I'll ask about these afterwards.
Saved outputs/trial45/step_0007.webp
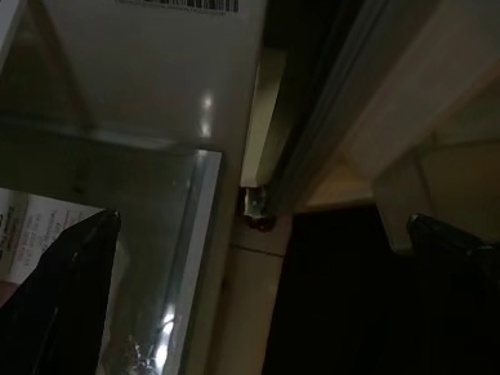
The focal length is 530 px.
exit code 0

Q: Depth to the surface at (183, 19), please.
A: 0.248 m
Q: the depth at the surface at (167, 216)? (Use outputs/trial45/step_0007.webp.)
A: 0.420 m
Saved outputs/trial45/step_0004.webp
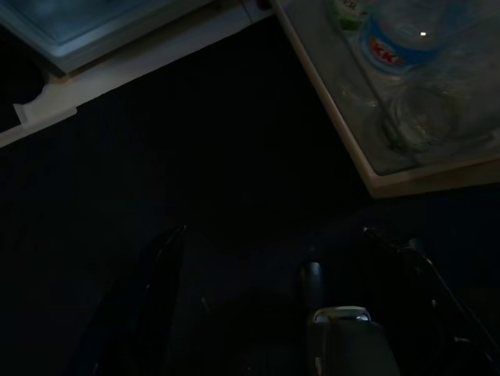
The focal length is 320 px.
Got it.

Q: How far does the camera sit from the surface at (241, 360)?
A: 0.600 m
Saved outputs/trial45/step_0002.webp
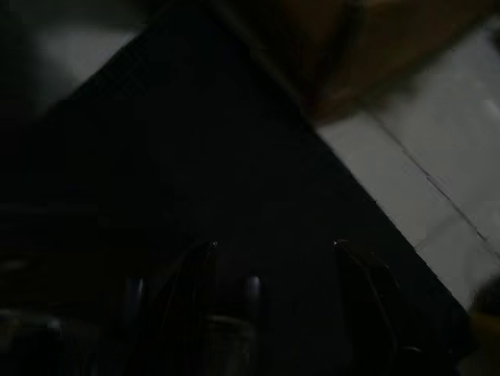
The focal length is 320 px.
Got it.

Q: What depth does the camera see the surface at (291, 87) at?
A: 0.638 m
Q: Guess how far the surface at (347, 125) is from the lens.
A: 0.640 m
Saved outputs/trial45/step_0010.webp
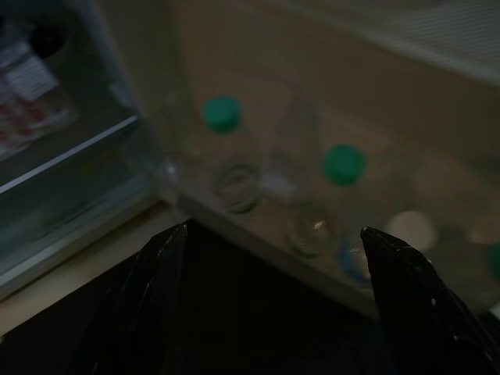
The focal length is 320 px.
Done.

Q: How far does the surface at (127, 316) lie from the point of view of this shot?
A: 0.066 m
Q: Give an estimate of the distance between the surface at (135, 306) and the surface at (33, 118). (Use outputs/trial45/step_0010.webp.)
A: 0.593 m
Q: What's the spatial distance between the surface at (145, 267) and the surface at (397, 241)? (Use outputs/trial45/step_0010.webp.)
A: 0.070 m
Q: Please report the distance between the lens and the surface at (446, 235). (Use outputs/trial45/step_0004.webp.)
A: 0.609 m
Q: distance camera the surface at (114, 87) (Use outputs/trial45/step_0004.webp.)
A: 0.666 m
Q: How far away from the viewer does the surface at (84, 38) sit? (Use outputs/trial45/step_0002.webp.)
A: 0.757 m
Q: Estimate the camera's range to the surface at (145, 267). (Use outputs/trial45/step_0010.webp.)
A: 0.078 m
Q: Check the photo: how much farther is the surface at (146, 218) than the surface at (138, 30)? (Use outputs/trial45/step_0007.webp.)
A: 0.159 m
